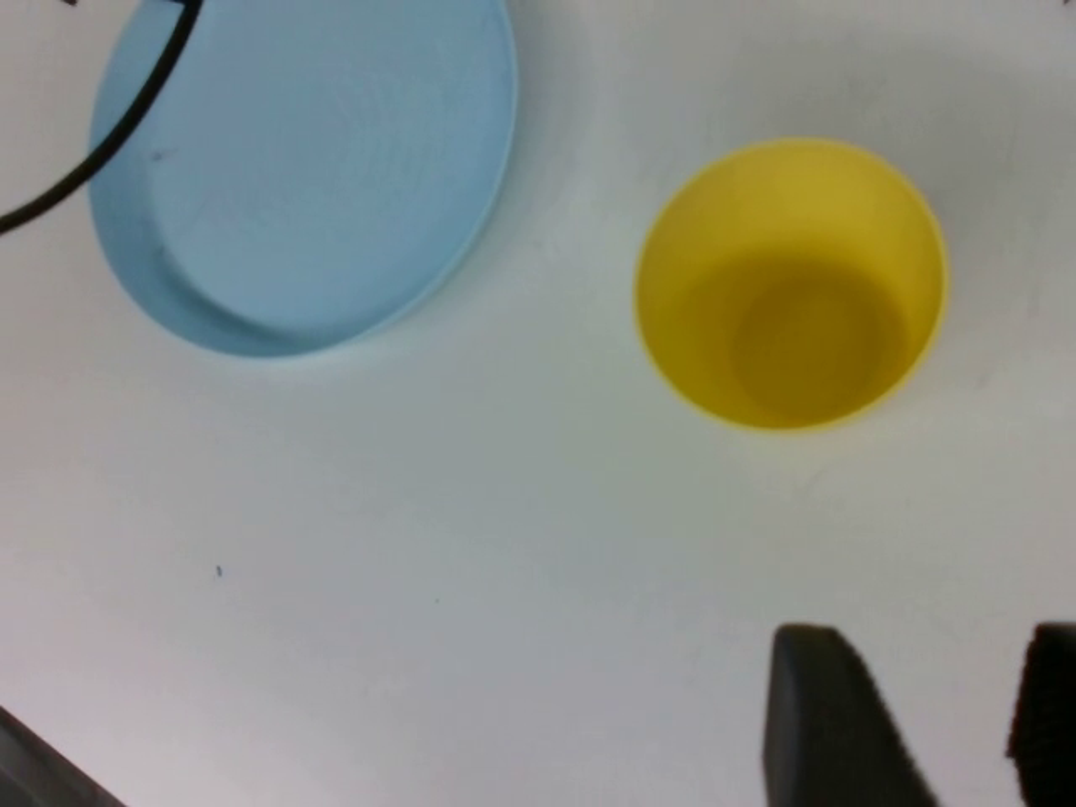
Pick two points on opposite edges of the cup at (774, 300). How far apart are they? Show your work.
Physical size: about 8.7 cm
Edges: (682, 394), (900, 175)
Size in the image = sqrt((900 - 682)^2 + (394 - 175)^2) = 309 px
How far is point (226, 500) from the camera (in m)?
0.410
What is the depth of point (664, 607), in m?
0.352
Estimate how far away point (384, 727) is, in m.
0.375
